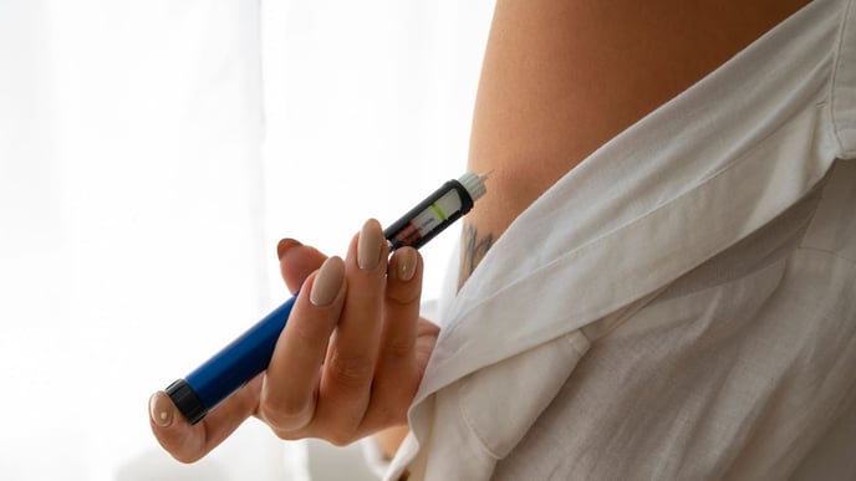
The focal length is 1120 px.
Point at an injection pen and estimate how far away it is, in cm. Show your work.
Pixel: (270, 326)
Edges: (176, 405), (484, 177)
Size in the image = √((484 − 176)² + (405 − 177)²) = 383 px
Physical size ≈ 16.0 cm
Distance = focal length × physical size / size in the image = 1120 × 16.0 / 383 = 46.8 cm
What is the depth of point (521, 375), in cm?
45.4
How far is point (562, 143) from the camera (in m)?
0.489
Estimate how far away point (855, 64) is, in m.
0.458
